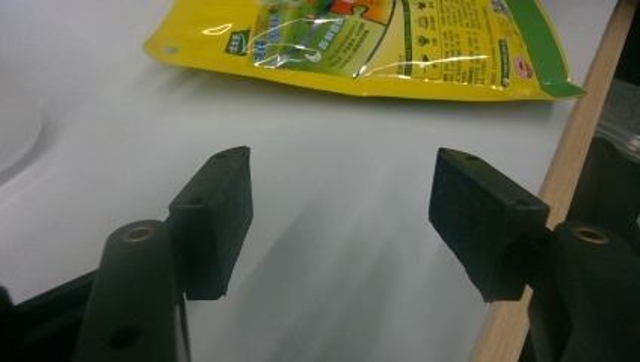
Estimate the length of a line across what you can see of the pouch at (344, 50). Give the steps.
True size ≈ 21.0 cm
Endpoints: (145, 50), (562, 50)
Size in pixels = 562 - 145 = 417 px
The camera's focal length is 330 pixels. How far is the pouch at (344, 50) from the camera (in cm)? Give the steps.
Depth = focal length · true size / size in pixels = 330 · 21.0 / 417 = 16.6 cm
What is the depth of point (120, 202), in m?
0.13
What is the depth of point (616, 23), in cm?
22.0
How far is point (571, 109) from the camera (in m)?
0.17
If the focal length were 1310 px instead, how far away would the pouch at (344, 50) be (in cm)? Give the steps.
Depth = focal length · true size / size in pixels = 1310 · 21.0 / 417 = 66.0 cm
